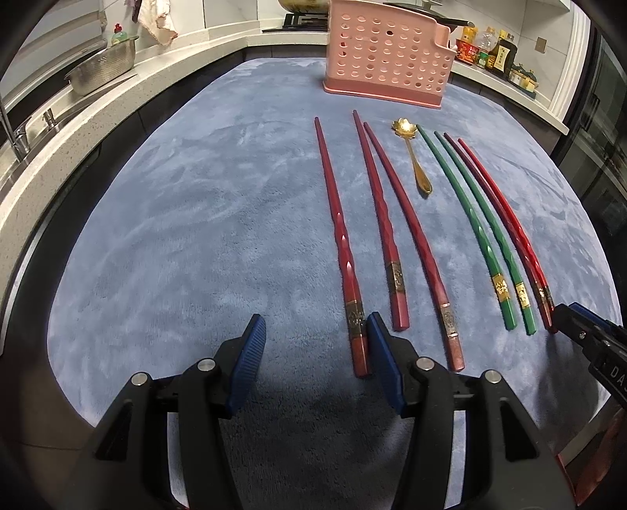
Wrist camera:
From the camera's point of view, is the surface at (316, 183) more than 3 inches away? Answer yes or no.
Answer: yes
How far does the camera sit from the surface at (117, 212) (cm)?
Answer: I'd say 16.1 centimetres.
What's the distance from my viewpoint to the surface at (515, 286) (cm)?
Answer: Somewhere near 13.2 centimetres.
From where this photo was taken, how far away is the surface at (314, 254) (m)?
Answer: About 0.143 metres.
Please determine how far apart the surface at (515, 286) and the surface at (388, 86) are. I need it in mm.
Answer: The distance is about 295 millimetres.
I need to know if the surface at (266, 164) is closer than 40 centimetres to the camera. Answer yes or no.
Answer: yes
